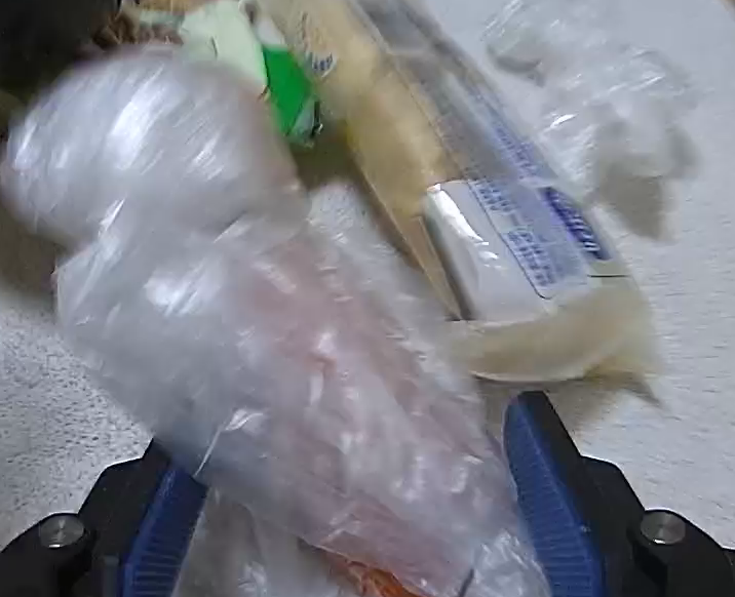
Comparing pixel [452, 203] with pixel [128, 247], the object at greater depth is pixel [452, 203].
The z-distance from the camera to pixel [497, 256] is 10.7 centimetres.
Seen from the camera, pixel [123, 264] lies at a depth of 8.8 centimetres.
The distance from the camera to pixel [549, 320] comes out to 10.4 centimetres.
Pixel [149, 269] and pixel [497, 256] sit about 5.7 centimetres from each other.
Along the camera's viewing axis, pixel [217, 228] is 9.2 centimetres out.
The camera sees pixel [149, 269] at a depth of 8.9 centimetres.
